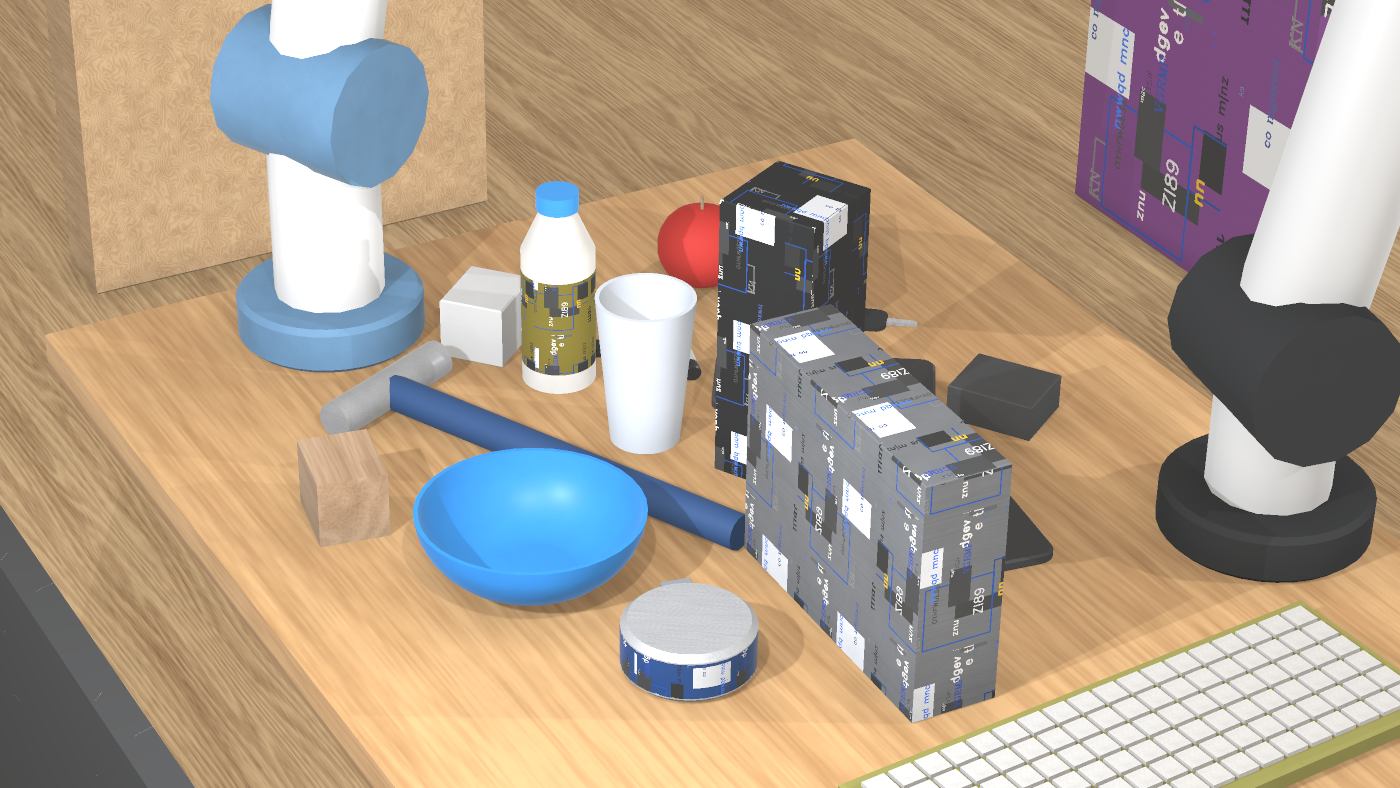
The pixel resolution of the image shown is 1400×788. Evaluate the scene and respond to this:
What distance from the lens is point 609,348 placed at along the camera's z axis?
2.122 metres

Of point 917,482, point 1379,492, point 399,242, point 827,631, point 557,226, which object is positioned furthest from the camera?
point 399,242

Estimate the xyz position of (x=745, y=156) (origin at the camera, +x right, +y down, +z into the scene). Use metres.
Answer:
(0.063, -0.329, 4.382)

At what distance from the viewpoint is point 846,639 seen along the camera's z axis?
76.97 inches

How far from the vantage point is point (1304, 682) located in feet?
6.280

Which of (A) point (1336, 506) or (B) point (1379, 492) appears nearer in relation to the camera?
(A) point (1336, 506)

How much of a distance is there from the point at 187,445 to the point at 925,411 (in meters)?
0.559

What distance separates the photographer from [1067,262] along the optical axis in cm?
412.8

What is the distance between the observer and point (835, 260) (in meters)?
2.046

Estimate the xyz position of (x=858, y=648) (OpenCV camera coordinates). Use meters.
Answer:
(0.097, 0.156, 1.943)

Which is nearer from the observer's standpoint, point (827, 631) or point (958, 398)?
point (827, 631)

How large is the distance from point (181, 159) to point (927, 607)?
7.558 ft

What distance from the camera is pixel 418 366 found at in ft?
7.258

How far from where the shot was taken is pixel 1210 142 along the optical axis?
3991mm

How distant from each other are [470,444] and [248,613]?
0.743 feet

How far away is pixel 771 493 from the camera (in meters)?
2.005

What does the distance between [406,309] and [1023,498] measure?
18.45 inches

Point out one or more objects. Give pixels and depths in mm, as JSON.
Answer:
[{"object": "box", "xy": [1004, 396], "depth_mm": 2182}, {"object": "bottle", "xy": [558, 294], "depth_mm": 2188}]
